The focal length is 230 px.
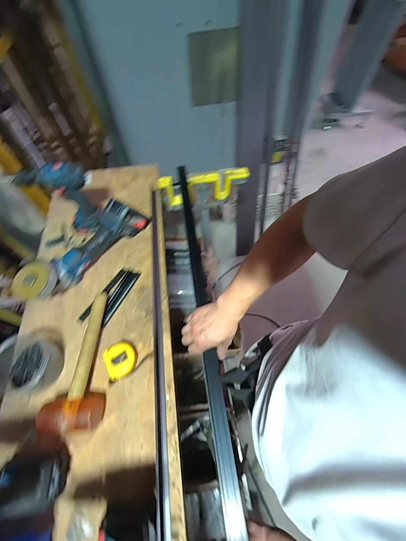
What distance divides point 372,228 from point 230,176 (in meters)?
0.710

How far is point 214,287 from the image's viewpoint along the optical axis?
157.6 centimetres

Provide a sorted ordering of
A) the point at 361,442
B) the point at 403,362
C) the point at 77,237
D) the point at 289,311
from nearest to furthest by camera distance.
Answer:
the point at 403,362 → the point at 361,442 → the point at 77,237 → the point at 289,311

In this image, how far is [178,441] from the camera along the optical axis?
45.9 cm

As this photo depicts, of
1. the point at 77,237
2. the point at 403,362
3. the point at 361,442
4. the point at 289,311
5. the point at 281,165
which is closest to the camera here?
the point at 403,362

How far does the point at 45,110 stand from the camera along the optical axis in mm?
1464

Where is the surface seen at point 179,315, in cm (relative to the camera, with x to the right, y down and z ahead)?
(-12.7, 24.6, 125.3)

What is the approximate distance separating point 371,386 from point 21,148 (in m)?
1.290

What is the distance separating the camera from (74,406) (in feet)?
1.466

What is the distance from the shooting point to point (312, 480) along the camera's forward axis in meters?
0.253

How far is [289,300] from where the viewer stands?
1.592 metres

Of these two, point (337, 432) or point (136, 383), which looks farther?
point (136, 383)

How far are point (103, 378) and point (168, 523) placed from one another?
11.08 inches

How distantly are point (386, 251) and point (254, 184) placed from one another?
1553 mm

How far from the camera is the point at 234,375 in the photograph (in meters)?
0.436

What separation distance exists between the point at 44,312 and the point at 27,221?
0.305m

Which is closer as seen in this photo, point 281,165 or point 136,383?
point 136,383

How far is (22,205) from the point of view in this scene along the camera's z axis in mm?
671

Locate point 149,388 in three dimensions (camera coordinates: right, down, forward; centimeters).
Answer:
(-11.8, 26.3, 51.3)

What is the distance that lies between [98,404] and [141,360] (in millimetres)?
117

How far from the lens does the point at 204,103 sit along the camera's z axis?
1.550m

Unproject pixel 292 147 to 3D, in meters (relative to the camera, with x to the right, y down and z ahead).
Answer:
(0.674, -0.925, 1.733)

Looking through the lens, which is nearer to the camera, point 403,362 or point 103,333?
point 403,362
